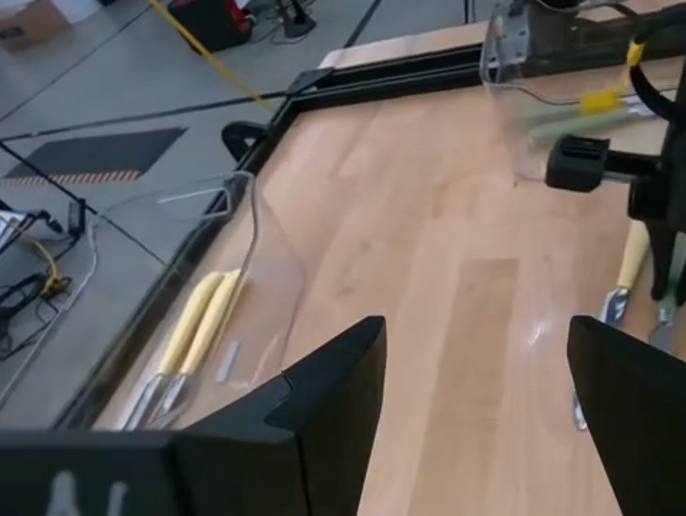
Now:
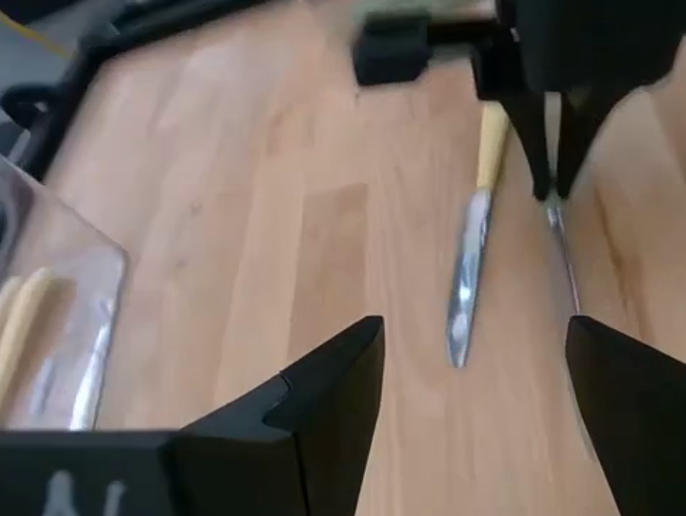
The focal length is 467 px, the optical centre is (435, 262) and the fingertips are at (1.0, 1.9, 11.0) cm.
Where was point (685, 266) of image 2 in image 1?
out of view
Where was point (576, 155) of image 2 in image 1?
out of view
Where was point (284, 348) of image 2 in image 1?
[433, 379]
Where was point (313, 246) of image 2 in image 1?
[466, 299]
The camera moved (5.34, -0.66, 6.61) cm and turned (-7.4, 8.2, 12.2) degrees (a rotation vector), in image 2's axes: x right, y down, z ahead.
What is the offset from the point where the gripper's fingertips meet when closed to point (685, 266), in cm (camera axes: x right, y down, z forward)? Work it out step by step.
Match in image 1: out of view, so can't triangulate
Depth by eye ≈ 22.7 cm
Right of the camera = (x − centre x) × depth / focal length = (685 − 435) × 22.7 / 467 = 12.2 cm
Down from the camera = (y − centre y) × depth / focal length = (266 − 262) × 22.7 / 467 = 0.2 cm
From the fingertips = (right, down, depth) − fingertips = (12.2, 0.2, 22.7) − (1.0, 1.9, 11.0) = (11.2, -1.7, 11.7) cm
Would the fingertips close on that exact spot? no
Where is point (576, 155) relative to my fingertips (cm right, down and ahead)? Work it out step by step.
Match in image 1: out of view, so can't triangulate
Depth by eye ≈ 22.3 cm
Right of the camera = (x − centre x) × depth / focal length = (576 − 435) × 22.3 / 467 = 6.7 cm
Down from the camera = (y − centre y) × depth / focal length = (155 − 262) × 22.3 / 467 = -5.1 cm
From the fingertips = (right, down, depth) − fingertips = (6.7, -5.1, 22.3) − (1.0, 1.9, 11.0) = (5.7, -7.0, 11.3) cm
Would the fingertips close on that exact spot? no
